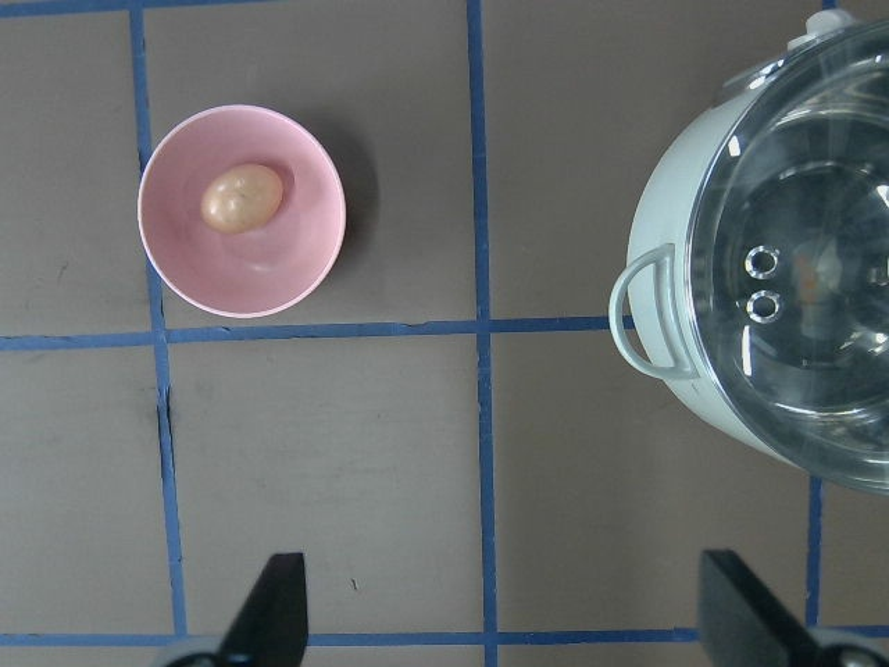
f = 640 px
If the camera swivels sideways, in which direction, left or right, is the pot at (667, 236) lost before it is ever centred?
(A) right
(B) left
(B) left
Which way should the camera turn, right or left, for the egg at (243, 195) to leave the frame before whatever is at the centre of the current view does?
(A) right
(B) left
(A) right
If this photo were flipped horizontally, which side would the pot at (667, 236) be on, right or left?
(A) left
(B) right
(A) left
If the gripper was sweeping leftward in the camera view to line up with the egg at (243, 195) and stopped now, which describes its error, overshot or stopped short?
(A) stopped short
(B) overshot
(A) stopped short
